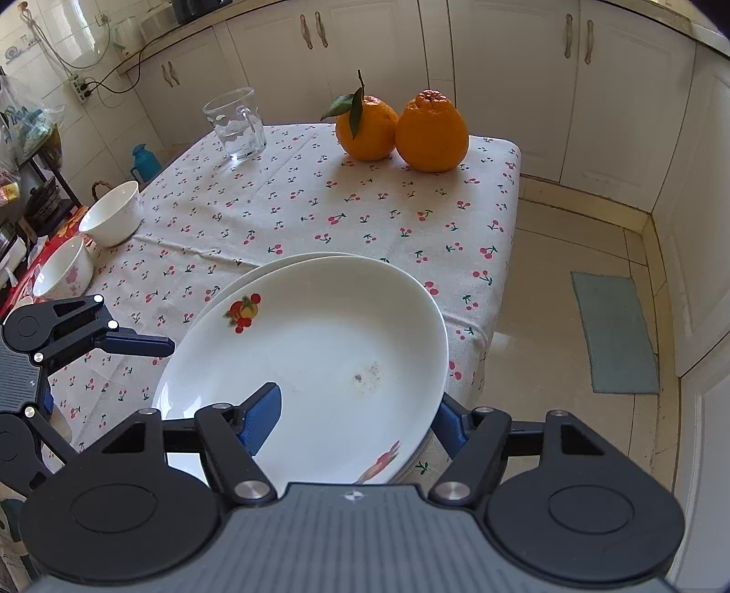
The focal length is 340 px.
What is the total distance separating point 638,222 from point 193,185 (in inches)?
52.38

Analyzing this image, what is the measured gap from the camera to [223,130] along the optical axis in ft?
1.336

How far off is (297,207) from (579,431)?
33.7 cm

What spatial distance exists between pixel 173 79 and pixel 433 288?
172.8cm

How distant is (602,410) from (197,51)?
1902 millimetres

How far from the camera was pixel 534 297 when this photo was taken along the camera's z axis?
852 mm

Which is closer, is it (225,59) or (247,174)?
(247,174)

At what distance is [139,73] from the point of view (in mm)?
1176

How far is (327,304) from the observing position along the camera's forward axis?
0.204 metres

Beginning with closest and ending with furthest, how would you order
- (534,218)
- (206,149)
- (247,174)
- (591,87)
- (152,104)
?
(247,174)
(206,149)
(591,87)
(534,218)
(152,104)

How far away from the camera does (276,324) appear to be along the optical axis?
0.212 metres

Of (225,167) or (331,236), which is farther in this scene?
(225,167)

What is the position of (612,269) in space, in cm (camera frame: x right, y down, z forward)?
(81.3, -13.7, 83.5)

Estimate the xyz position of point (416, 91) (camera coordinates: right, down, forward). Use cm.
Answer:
(20.2, -72.3, 92.6)

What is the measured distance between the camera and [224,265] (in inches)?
12.59

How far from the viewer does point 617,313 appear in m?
0.756

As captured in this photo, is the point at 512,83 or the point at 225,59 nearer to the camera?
the point at 512,83

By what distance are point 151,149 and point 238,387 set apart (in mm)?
2038

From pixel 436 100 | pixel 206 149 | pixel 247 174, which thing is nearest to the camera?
pixel 436 100

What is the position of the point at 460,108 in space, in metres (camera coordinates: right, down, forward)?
(0.340, -0.658, 0.913)

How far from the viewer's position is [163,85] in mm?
1231

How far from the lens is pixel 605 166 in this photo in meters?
0.796

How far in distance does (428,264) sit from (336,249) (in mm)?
83
